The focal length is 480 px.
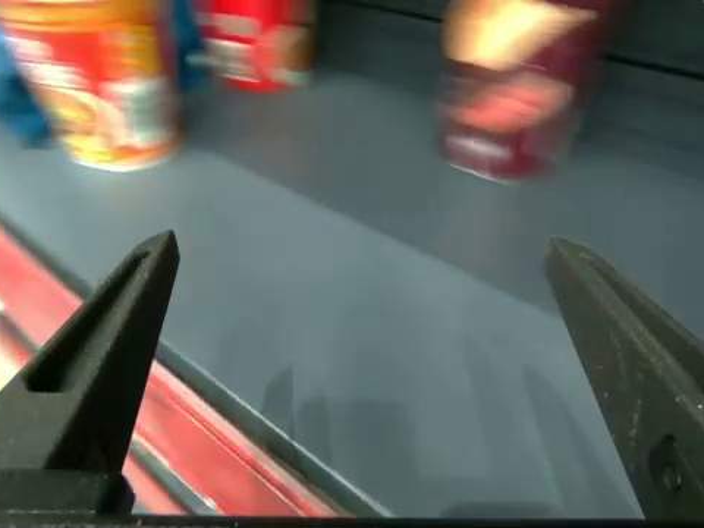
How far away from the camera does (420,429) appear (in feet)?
0.63

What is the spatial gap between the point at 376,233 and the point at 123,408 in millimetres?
190

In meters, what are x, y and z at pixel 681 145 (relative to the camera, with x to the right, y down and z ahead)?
(0.210, -0.076, 0.313)

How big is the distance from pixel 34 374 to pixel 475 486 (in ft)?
0.51

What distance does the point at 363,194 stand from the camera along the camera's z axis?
0.941 ft

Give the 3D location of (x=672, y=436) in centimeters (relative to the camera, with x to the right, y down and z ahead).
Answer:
(5.2, 2.8, 7.9)

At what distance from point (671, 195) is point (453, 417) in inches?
8.30

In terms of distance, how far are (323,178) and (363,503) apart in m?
0.19

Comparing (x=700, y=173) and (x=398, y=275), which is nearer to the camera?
(x=398, y=275)

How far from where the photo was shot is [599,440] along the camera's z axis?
19.4 cm

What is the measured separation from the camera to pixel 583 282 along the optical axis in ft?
0.35

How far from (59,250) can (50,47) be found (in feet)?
0.34

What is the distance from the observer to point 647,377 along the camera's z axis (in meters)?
0.09

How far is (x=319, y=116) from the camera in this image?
13.54 inches

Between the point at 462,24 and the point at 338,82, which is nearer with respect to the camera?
the point at 462,24

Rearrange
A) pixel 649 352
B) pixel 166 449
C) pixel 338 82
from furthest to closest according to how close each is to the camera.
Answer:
pixel 338 82 > pixel 166 449 > pixel 649 352

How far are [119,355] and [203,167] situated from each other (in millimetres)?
233

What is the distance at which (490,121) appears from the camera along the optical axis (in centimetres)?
27.9

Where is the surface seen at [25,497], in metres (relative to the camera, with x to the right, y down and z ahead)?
(-0.040, 0.029, 0.056)

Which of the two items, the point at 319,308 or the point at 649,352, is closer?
the point at 649,352

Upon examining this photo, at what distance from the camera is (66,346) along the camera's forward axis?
8.2 centimetres

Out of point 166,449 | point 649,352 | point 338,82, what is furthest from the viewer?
point 338,82

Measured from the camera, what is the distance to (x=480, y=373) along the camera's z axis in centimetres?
21.1
